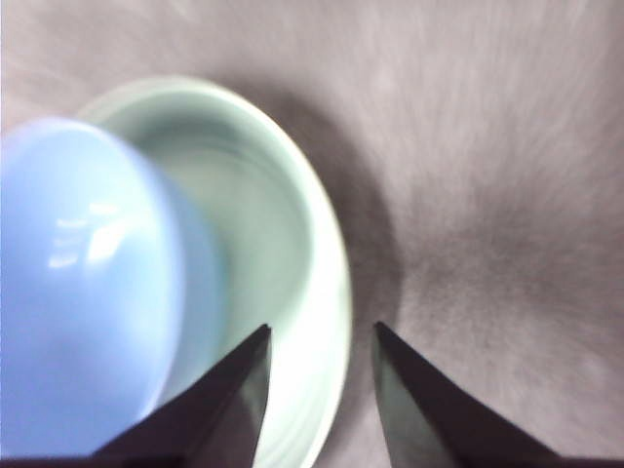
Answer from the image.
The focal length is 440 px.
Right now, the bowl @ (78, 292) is 150 mm from the gripper tips.
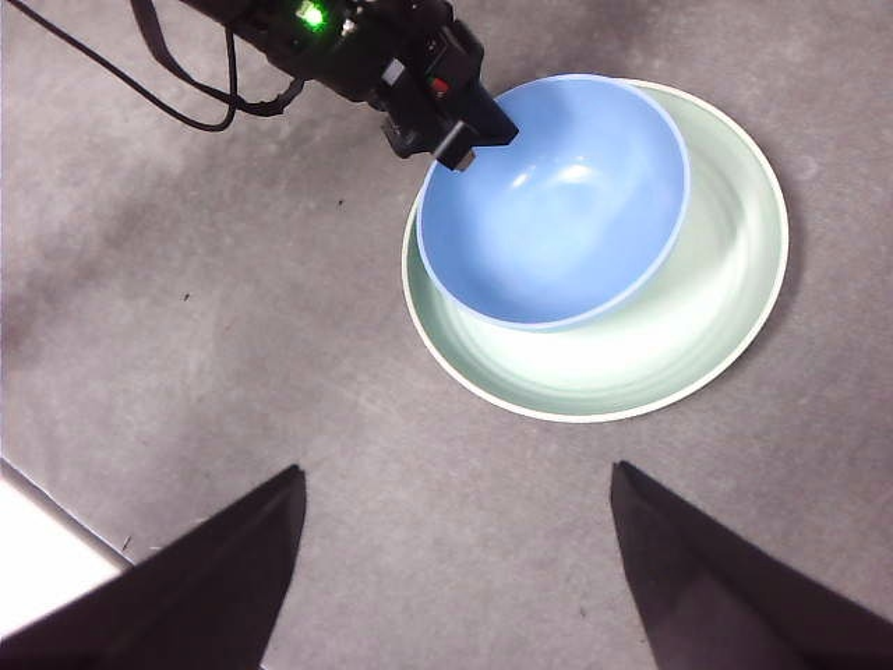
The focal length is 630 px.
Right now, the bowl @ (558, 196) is 278 mm from the gripper tips.
